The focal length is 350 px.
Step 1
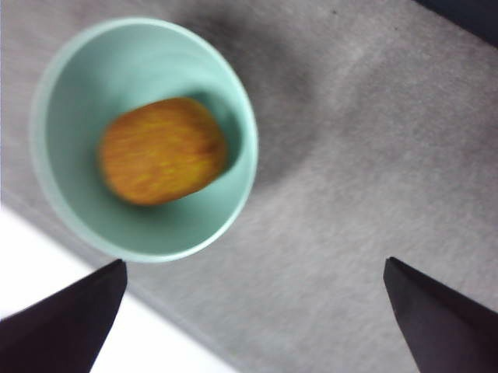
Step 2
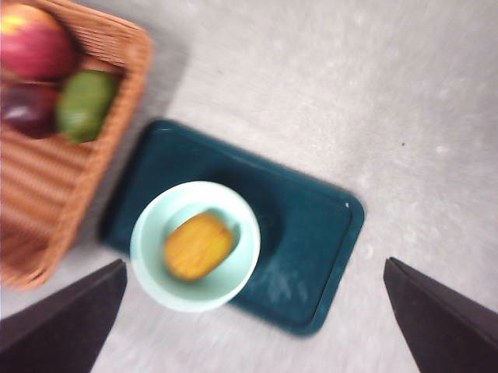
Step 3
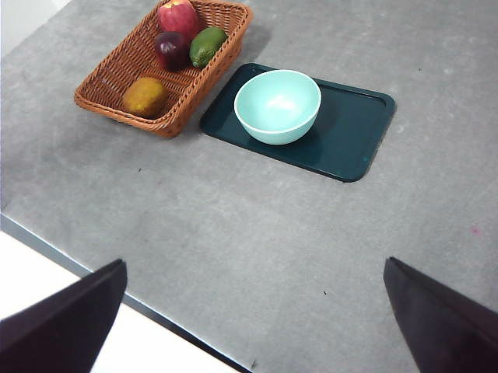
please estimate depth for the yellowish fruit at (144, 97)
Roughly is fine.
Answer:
54 centimetres
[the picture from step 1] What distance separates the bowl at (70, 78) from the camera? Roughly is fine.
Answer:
19 centimetres
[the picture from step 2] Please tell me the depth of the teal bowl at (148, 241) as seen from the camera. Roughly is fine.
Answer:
35 centimetres
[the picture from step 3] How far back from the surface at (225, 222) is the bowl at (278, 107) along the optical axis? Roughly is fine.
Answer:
7 centimetres
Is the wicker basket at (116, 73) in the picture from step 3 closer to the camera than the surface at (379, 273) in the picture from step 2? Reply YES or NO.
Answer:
NO
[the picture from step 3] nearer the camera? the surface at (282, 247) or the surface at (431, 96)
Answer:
the surface at (282, 247)
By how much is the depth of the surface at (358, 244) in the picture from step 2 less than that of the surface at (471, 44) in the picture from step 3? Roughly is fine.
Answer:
18 centimetres
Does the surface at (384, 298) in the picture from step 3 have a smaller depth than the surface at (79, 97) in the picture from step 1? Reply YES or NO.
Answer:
NO
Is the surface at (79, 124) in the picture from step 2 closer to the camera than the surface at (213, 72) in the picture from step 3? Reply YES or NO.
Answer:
YES
